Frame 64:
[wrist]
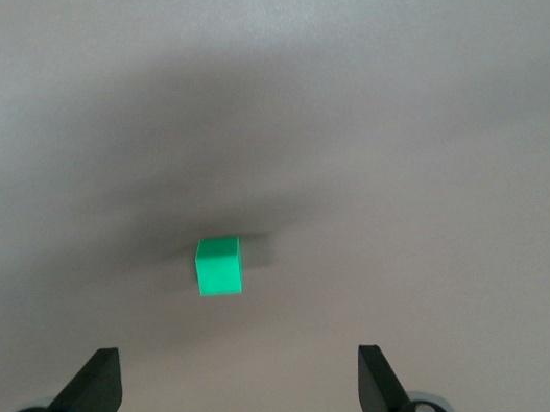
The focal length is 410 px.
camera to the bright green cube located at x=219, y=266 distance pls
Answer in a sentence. It's 33.4 centimeters away.
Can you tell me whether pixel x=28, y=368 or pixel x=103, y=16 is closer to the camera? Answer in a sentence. Pixel x=103, y=16 is closest.
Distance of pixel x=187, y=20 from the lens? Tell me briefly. 28.9 centimeters from the camera.
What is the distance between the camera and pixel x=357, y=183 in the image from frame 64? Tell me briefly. Approximately 34.8 centimeters.
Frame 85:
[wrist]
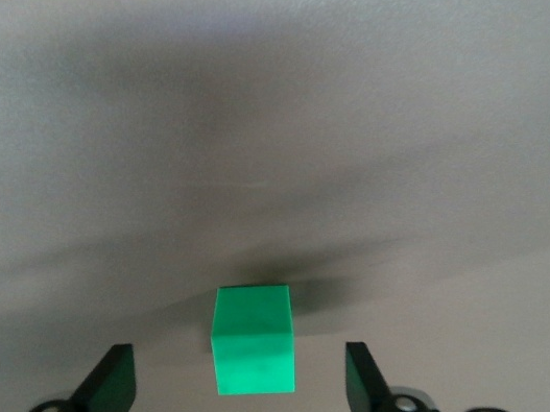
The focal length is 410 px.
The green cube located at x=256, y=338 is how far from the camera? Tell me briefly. Depth: 17.0 centimeters.
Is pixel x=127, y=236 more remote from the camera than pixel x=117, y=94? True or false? True.
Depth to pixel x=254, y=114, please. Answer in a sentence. That's 16.5 centimeters.
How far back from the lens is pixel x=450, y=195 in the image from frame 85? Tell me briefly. Depth: 18.4 centimeters.
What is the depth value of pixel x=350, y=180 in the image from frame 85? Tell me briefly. Close to 17.9 centimeters.
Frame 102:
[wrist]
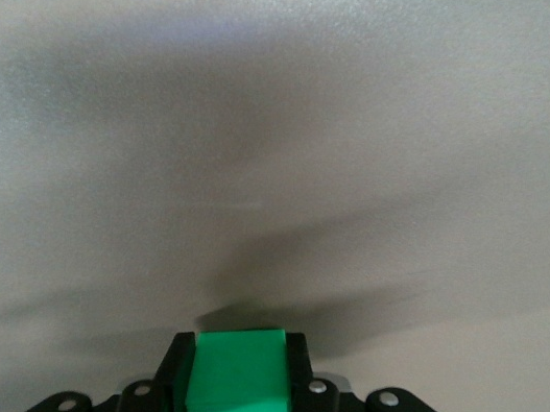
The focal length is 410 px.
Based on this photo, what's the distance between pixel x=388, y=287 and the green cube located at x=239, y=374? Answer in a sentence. I get 6.6 centimeters.
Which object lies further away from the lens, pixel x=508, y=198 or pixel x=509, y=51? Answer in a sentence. Pixel x=508, y=198 is more distant.
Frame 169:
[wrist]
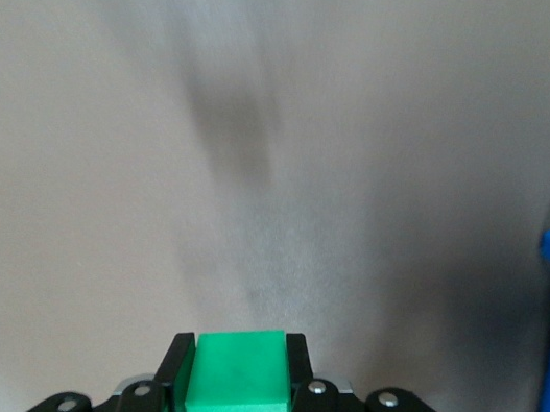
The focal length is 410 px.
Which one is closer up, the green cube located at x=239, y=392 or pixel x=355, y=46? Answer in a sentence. The green cube located at x=239, y=392 is nearer.
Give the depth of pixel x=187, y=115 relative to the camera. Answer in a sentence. Pixel x=187, y=115 sits about 23.3 centimeters away.
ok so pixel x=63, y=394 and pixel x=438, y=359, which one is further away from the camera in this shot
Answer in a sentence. It would be pixel x=438, y=359.
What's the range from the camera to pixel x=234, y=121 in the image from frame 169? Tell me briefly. 23.5 centimeters.
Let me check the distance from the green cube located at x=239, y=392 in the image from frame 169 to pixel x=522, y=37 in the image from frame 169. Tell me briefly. ~23.4 centimeters
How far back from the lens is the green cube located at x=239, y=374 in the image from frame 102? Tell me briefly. Looks like 13.3 centimeters.
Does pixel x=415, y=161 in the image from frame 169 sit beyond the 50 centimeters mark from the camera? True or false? False.
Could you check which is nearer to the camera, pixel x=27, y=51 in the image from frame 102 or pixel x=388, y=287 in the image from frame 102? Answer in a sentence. Pixel x=27, y=51 in the image from frame 102 is closer to the camera.
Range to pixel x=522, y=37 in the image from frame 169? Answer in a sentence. The depth is 22.5 centimeters.
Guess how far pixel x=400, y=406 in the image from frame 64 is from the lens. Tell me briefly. Around 11.3 centimeters.
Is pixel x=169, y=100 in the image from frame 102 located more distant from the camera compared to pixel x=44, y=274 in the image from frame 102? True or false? False.
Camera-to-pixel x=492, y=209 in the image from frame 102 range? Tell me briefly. 14.6 centimeters, roughly.
